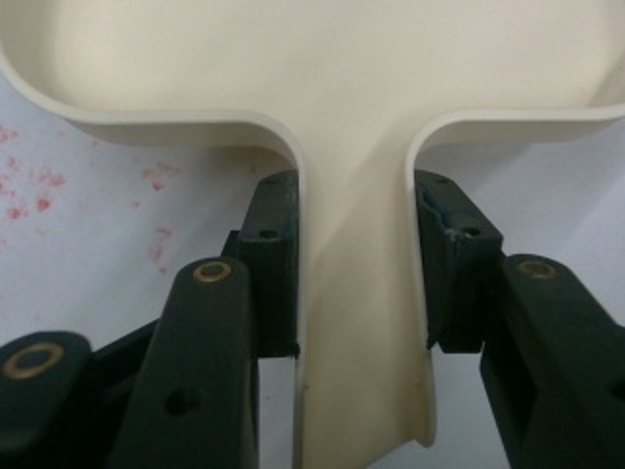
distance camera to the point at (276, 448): 5.6 in
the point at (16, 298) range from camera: 5.8 in
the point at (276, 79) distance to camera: 4.6 in
